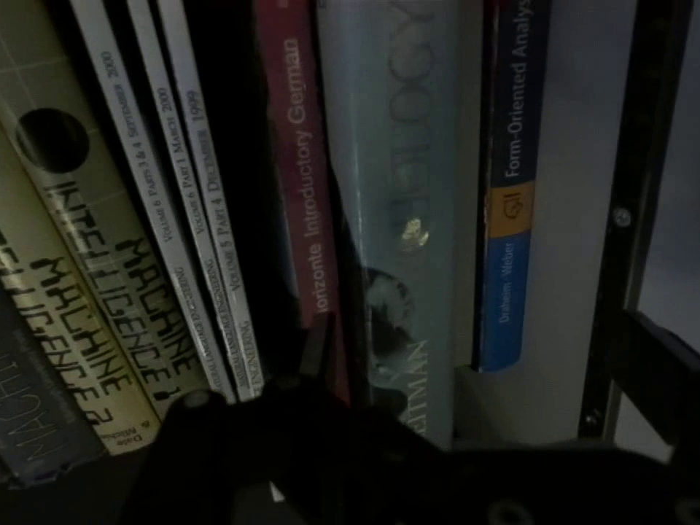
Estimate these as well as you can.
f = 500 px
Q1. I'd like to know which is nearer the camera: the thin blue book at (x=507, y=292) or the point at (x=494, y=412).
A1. the thin blue book at (x=507, y=292)

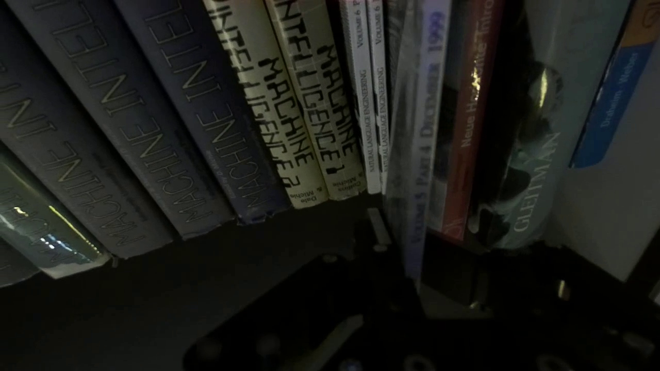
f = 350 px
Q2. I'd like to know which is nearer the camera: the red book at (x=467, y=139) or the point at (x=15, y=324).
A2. the red book at (x=467, y=139)

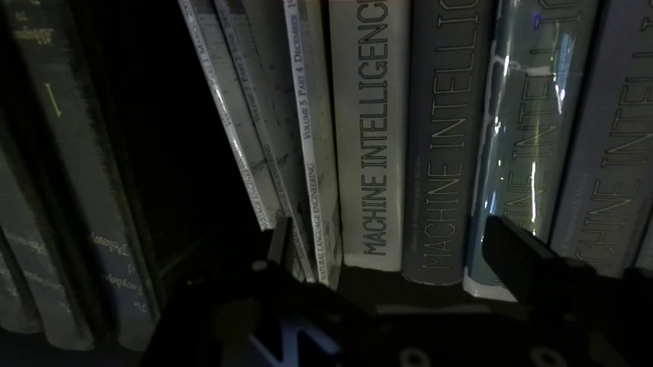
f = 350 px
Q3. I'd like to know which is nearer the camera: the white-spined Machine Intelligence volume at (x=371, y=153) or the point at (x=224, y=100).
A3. the point at (x=224, y=100)

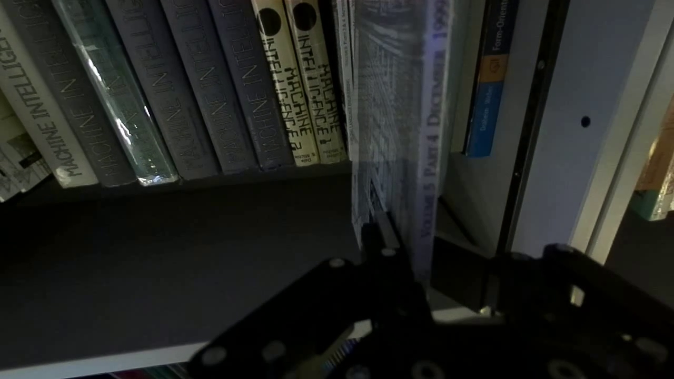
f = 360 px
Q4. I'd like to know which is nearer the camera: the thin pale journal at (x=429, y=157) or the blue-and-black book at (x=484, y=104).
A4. the thin pale journal

